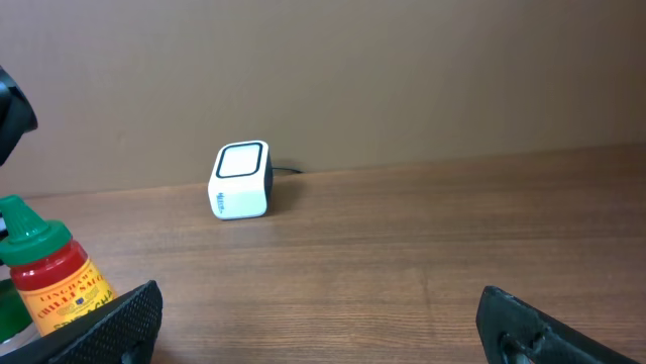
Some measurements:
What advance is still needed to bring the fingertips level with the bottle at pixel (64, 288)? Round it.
around 11 centimetres
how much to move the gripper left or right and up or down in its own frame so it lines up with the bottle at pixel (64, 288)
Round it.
left: 19 centimetres / down: 10 centimetres
